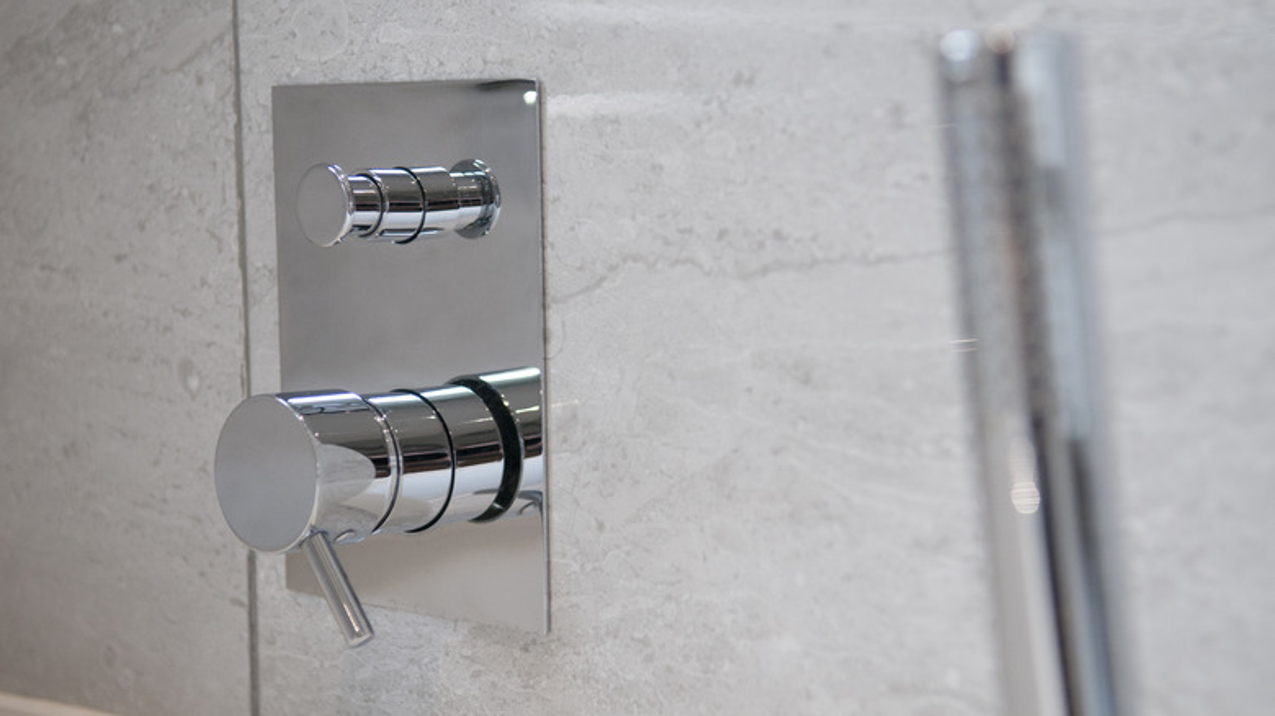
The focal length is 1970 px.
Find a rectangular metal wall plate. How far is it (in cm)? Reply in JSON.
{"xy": [420, 316], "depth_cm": 64.9}
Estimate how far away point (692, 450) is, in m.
0.596
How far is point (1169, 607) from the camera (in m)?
0.516
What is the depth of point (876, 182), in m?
0.556
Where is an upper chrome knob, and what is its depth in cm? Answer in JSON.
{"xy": [396, 201], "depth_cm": 60.6}
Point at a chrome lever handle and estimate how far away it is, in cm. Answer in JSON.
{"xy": [375, 469], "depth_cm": 58.3}
